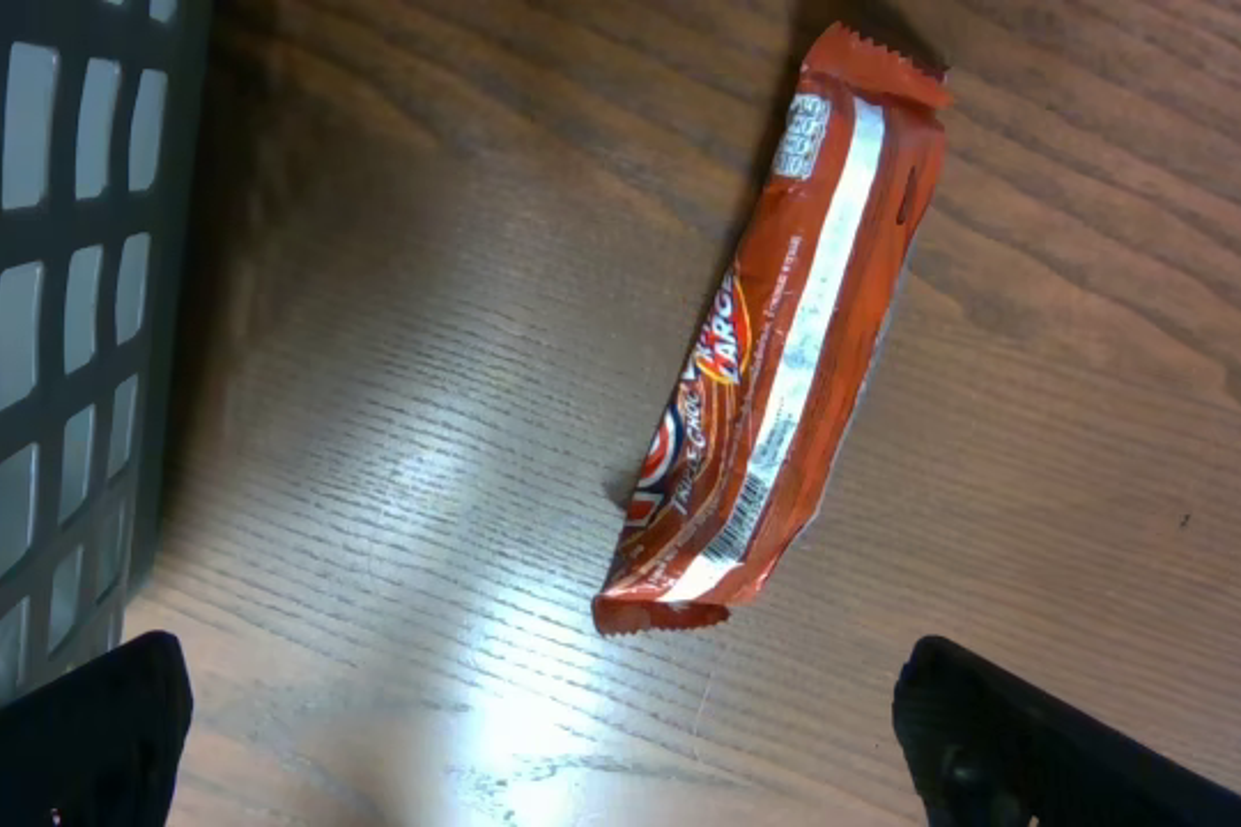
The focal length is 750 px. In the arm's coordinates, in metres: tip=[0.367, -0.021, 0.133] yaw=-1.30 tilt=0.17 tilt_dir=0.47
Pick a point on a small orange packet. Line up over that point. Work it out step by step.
Small orange packet: at (738, 462)
Where the gripper would land: (549, 390)
Gap right in the image ≈ 0.053 m
Gap up in the image ≈ -0.012 m
Image right, in the arm's axes = (cos(yaw), sin(yaw)) = (cos(-1.30), sin(-1.30)) = (0.267, -0.964)
Image up, in the arm's axes = (-sin(yaw), cos(yaw)) = (0.964, 0.267)
Move = gap right · image right + gap up · image up = 0.053 · (0.267, -0.964) + (-0.012) · (0.964, 0.267) = (0.003, -0.054) m
New position = tip + move = (0.367, -0.021) + (0.003, -0.054) = (0.370, -0.075) m
Length of the move = √(0.003² + (-0.054)²) = 0.054 m
Already lined up (within 0.02 m)? 0.054 ≥ 0.02, so no
